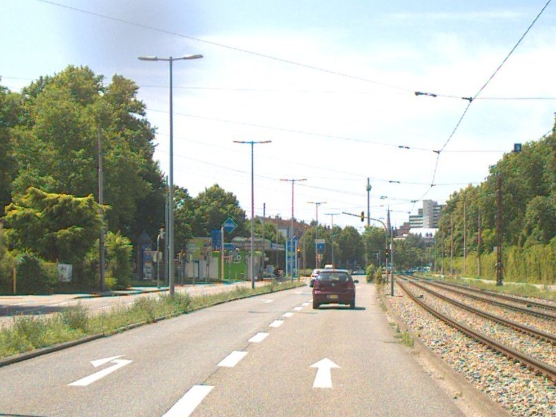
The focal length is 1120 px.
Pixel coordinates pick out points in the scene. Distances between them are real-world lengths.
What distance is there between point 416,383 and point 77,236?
192 ft

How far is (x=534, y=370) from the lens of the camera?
1532cm

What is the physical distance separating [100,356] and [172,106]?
72.7ft

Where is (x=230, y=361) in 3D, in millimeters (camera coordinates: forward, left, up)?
(18069, 775, -2364)

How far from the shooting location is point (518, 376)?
14.6m

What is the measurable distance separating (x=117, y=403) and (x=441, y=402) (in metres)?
3.58

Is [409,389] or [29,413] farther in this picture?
[409,389]

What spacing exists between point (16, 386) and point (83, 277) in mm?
60392

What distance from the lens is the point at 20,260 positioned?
71828 millimetres

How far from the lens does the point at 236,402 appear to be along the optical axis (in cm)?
1246

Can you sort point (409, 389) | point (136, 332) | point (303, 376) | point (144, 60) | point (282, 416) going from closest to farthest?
point (282, 416)
point (409, 389)
point (303, 376)
point (136, 332)
point (144, 60)

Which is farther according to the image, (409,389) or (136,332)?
(136,332)

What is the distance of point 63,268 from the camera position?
69.9 m

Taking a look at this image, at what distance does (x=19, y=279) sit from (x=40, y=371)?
168ft

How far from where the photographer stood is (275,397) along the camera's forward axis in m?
12.9

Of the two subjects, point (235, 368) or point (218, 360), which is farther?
point (218, 360)

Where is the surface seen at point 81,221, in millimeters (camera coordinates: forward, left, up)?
(73310, 12719, -800)

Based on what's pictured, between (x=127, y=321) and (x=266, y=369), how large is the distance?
1214 centimetres

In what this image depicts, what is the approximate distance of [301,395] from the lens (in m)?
13.1

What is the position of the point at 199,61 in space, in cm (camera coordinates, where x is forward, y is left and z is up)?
(4065, 278, 505)

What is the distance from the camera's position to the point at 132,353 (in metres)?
19.5

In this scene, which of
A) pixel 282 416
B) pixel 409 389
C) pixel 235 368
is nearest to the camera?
pixel 282 416

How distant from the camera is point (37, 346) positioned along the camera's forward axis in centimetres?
1968
